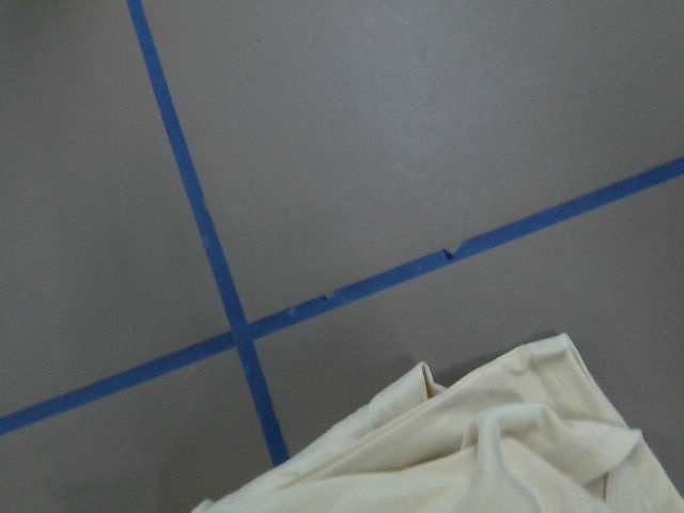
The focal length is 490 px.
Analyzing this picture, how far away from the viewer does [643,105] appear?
0.295 meters

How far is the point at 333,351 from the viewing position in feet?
0.908

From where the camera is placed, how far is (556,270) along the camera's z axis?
0.276m

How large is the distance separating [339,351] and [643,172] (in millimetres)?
203

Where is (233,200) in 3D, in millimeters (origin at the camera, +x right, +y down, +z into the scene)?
(-68, -34, 306)

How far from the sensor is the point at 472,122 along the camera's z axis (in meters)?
0.303

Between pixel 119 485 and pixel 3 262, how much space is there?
0.157m

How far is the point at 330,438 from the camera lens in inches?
10.02

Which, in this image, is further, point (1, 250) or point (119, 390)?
point (1, 250)

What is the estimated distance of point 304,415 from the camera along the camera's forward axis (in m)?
0.269

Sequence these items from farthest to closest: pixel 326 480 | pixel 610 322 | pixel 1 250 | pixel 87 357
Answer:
pixel 1 250
pixel 87 357
pixel 610 322
pixel 326 480

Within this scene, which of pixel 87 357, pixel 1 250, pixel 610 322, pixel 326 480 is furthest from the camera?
pixel 1 250

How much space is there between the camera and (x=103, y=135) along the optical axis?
327 mm

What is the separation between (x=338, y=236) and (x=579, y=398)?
157 millimetres

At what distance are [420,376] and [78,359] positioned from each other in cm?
19.8

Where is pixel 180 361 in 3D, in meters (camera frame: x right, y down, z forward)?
(-0.093, 0.061, 0.283)

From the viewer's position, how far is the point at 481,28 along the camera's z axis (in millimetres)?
320

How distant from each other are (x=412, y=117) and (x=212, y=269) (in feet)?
0.507

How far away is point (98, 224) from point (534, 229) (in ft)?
0.868

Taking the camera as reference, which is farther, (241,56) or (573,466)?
(241,56)

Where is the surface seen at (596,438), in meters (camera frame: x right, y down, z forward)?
(0.129, 0.094, 0.251)

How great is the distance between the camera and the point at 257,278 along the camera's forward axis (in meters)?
0.291

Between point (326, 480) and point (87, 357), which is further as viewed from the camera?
point (87, 357)
